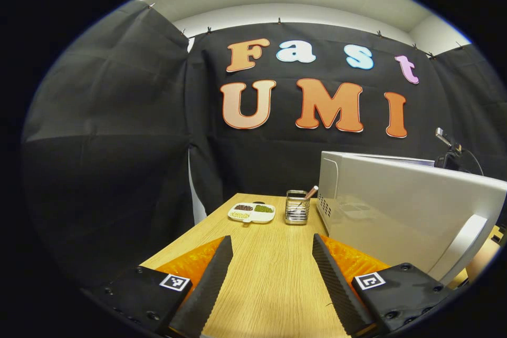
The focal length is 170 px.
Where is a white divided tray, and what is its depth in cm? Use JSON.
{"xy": [258, 217], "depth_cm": 53.0}
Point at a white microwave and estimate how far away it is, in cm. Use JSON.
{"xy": [371, 194], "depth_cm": 24.4}
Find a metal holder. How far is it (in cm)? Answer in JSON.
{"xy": [296, 217], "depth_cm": 51.3}
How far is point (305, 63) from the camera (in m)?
0.78
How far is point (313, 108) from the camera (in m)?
0.80
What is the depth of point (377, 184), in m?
0.23
